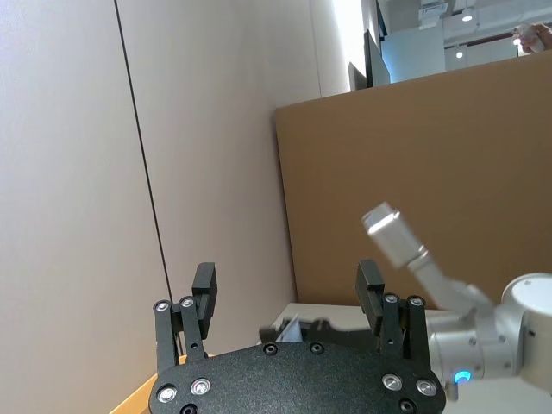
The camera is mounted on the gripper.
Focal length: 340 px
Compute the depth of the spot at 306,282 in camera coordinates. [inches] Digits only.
35
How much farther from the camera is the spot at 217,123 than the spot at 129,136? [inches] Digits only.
7
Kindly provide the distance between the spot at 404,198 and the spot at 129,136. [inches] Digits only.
22
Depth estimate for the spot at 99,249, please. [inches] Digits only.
16
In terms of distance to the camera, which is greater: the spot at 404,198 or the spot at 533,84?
spot at 404,198
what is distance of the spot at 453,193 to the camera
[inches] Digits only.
27
